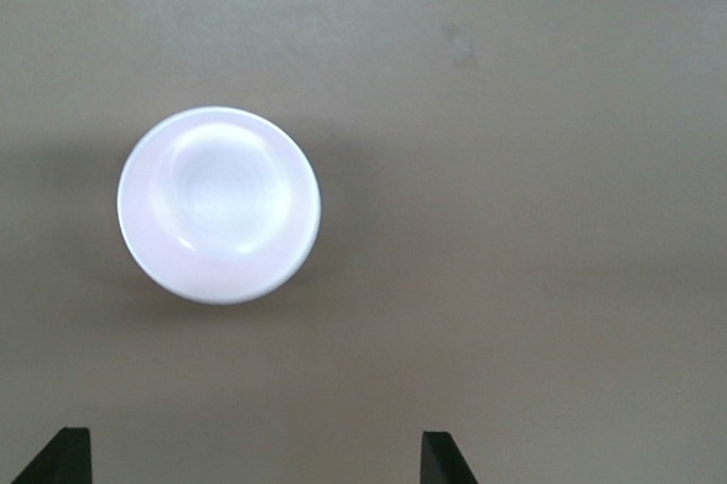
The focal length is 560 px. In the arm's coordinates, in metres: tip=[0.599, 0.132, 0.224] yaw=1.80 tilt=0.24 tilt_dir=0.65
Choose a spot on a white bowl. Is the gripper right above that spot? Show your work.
White bowl: pixel (220, 201)
Going straight down, the gripper lands at: (244, 220)
Offset right in the picture ≈ -0.016 m
Offset up in the picture ≈ 0.014 m
Picture right, in the arm's axes = (cos(yaw), sin(yaw)) = (cos(1.80), sin(1.80)) = (-0.227, 0.974)
Picture up, in the arm's axes = (-sin(yaw), cos(yaw)) = (-0.974, -0.227)
Move = offset right · picture right + offset up · picture up = -0.016 · (-0.227, 0.974) + 0.014 · (-0.974, -0.227) = (-0.010, -0.019) m
New position = tip + move = (0.599, 0.132) + (-0.010, -0.019) = (0.589, 0.113) m
Distance to move = √((-0.010)² + (-0.019)²) = 0.021 m
Lined up (within 0.02 m)? 0.021 ≥ 0.02, so no
